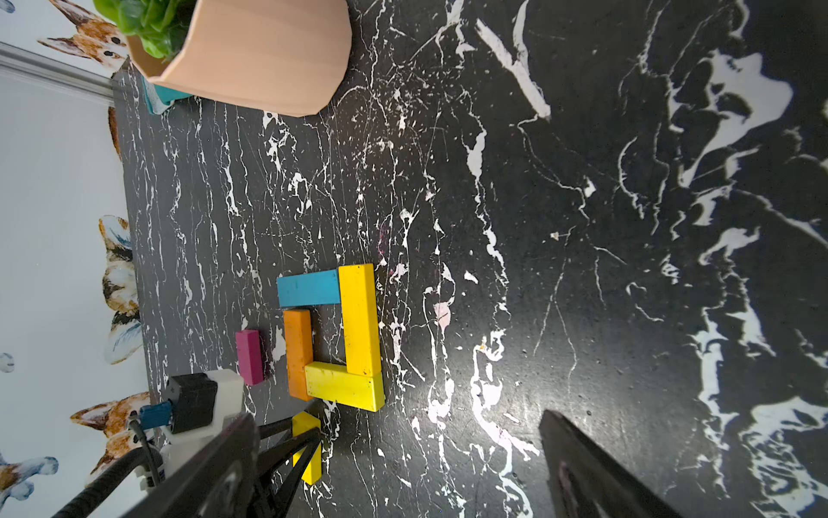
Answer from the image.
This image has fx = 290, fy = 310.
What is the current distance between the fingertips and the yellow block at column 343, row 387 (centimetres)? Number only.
18.8

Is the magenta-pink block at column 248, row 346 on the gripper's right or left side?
left

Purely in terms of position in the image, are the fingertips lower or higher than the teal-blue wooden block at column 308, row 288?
lower

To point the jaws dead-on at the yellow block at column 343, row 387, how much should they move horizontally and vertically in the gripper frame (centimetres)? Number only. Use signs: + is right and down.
-5.6, 12.7

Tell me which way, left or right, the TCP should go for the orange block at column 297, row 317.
left

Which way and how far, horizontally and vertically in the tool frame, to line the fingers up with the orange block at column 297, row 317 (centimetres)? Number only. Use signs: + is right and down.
-10.9, 9.2

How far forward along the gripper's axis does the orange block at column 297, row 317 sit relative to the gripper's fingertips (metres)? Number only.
0.179

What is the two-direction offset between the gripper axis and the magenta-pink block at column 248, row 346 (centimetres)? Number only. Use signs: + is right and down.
-18.7, 15.1

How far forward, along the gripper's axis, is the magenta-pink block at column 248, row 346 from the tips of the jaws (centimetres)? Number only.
20.5

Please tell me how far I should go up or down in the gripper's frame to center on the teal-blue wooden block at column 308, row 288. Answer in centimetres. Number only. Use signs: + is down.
6.0

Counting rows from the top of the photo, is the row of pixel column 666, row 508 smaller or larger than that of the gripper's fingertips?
larger

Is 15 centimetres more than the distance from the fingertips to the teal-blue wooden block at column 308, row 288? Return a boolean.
false

